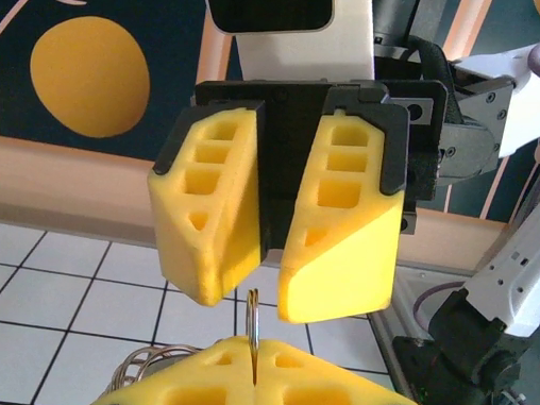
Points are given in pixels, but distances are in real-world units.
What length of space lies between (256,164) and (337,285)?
54 millimetres

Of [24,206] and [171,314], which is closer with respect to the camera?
[171,314]

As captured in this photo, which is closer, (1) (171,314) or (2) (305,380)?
(2) (305,380)

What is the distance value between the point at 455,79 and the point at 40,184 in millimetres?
652

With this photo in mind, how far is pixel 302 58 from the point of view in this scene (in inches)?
6.30

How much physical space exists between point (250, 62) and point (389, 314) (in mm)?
567

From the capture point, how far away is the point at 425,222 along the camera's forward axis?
0.769 meters

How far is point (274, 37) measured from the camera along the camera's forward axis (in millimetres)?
156

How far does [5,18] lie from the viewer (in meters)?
0.571

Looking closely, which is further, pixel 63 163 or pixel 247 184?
pixel 63 163

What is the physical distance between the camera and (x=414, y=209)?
17.5 centimetres

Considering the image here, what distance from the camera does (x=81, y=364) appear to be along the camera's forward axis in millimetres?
443

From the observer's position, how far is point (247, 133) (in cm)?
12.7

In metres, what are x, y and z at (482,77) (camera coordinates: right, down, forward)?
(0.136, -0.080, 0.278)

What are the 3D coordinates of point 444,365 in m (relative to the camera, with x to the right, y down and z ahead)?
(0.195, 0.182, 0.476)

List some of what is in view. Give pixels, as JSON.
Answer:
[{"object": "keyring", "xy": [254, 318]}]

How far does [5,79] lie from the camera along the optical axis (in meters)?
0.608

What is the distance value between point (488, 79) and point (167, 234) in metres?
0.246
